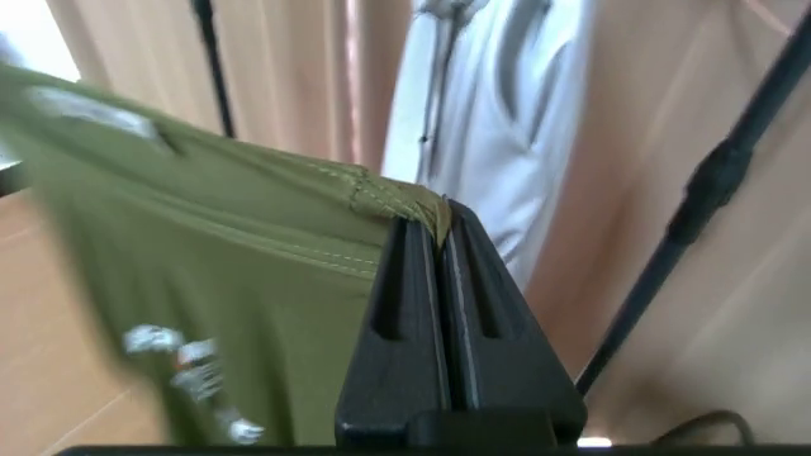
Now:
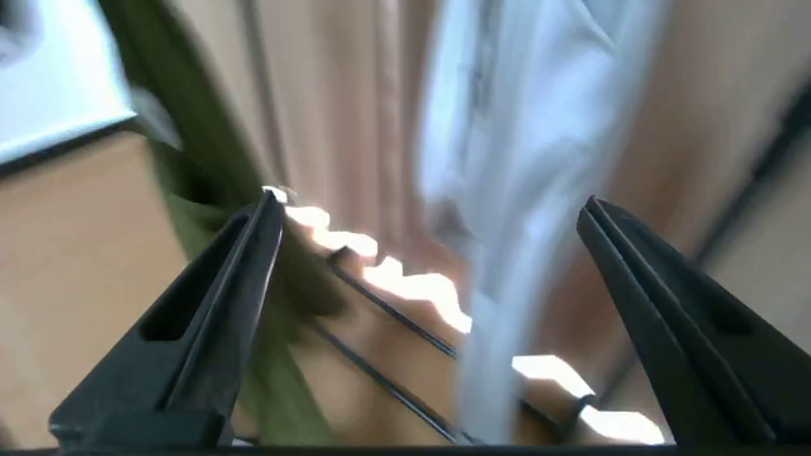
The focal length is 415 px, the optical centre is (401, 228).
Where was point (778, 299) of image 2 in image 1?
[708, 332]
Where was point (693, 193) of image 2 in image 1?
[631, 238]
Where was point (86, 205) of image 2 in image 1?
[38, 243]
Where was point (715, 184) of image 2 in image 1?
[649, 231]
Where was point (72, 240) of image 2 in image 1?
[22, 280]
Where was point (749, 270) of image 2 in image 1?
[683, 306]
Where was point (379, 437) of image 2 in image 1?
out of view
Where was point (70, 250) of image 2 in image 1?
[19, 291]
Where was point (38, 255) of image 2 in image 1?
out of view
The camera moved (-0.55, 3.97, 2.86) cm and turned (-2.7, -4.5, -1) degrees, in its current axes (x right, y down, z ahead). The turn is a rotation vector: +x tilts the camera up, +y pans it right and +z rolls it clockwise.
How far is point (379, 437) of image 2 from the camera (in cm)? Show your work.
Same point in image 1: out of view, so can't triangulate
Depth by eye ~ 82.2 cm
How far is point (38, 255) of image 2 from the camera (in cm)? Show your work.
Same point in image 1: out of view, so can't triangulate
Depth by eye ~ 120.8 cm
